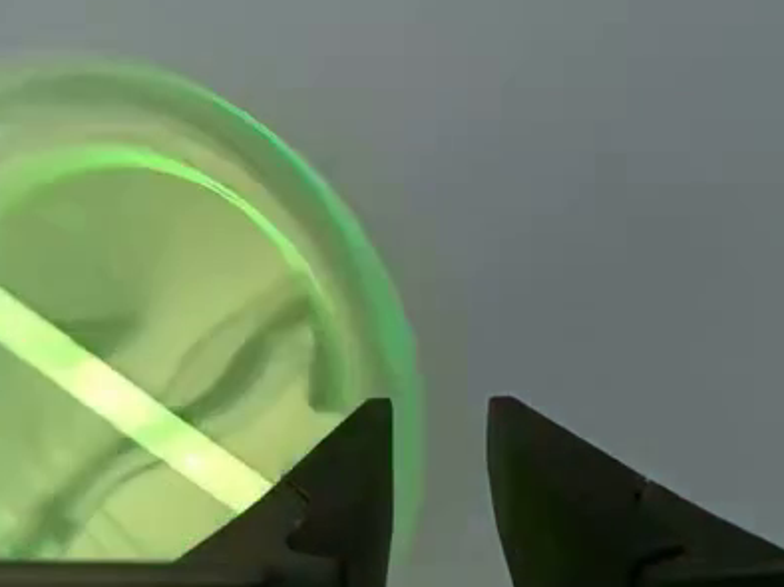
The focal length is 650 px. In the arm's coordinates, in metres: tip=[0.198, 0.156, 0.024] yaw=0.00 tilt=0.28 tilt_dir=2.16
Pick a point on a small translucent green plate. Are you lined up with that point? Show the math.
Small translucent green plate: pixel (74, 339)
Where the gripper would land: (443, 411)
Offset right in the image ~ -0.085 m
Offset up in the image ~ 0.012 m
Image right, in the arm's axes = (cos(yaw), sin(yaw)) = (cos(0.00), sin(0.00)) = (1.000, 0.000)
Image up, in the arm's axes = (-sin(yaw), cos(yaw)) = (0.000, 1.000)
Move = offset right * image right + offset up * image up = -0.085 * (1.000, 0.000) + 0.012 * (0.000, 1.000) = (-0.085, 0.012) m
New position = tip + move = (0.198, 0.156) + (-0.085, 0.012) = (0.113, 0.168) m
Length of the move = sqrt((-0.085)**2 + 0.012**2) = 0.086 m
Lined up (within 0.02 m)? 0.086 >= 0.02, so no
